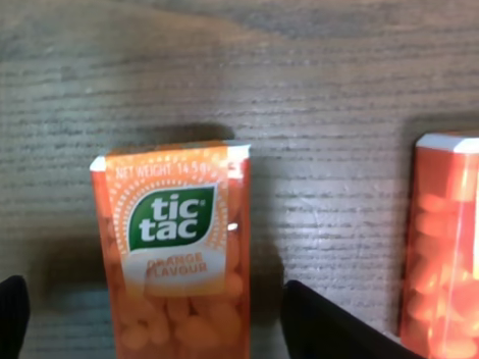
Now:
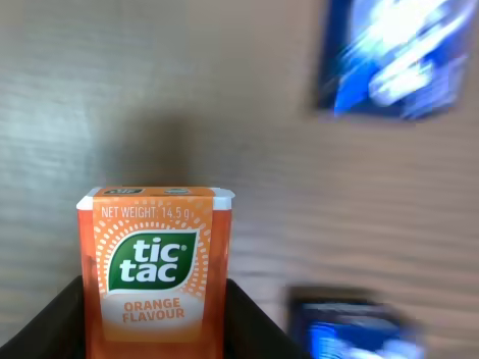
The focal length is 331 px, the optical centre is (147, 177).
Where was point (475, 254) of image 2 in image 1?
out of view
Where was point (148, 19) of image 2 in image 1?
out of view
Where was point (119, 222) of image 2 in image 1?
moved
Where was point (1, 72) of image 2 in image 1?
out of view
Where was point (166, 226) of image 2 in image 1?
moved
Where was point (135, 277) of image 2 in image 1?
moved
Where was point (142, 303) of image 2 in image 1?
moved
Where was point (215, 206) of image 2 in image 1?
moved
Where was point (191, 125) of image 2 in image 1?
out of view
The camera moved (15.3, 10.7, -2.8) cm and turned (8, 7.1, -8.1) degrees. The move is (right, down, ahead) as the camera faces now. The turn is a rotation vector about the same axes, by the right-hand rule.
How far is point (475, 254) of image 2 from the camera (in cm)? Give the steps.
In image 1: out of view, so can't triangulate
Depth ≈ 15.0 cm
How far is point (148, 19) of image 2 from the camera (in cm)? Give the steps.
In image 1: out of view, so can't triangulate
Depth ≈ 13.2 cm
